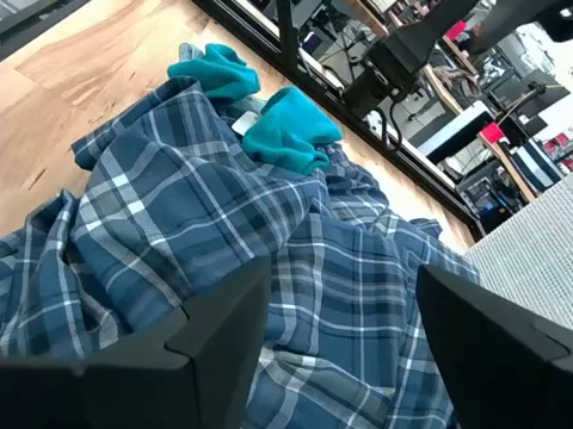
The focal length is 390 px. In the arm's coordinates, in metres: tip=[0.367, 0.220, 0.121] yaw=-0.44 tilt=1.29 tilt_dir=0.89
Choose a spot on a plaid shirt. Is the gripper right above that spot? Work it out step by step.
Plaid shirt: pixel (223, 227)
Going straight down, the gripper lands at: (141, 424)
Offset right in the image ≈ -0.020 m (as if seen from straight overhead; perspective puts the point's pixel right of the landing spot)
Offset up in the image ≈ 0.043 m
Image right, in the arm's axes = (cos(yaw), sin(yaw)) = (cos(-0.44), sin(-0.44)) = (0.905, -0.426)
Image up, in the arm's axes = (-sin(yaw), cos(yaw)) = (0.426, 0.905)
Move = offset right * image right + offset up * image up = -0.020 * (0.905, -0.426) + 0.043 * (0.426, 0.905) = (0.000, 0.047) m
New position = tip + move = (0.367, 0.220) + (0.000, 0.047) = (0.367, 0.267) m
Length of the move = sqrt(0.000^2 + 0.047^2) = 0.047 m
Lined up (within 0.02 m)? 0.047 >= 0.02, so no
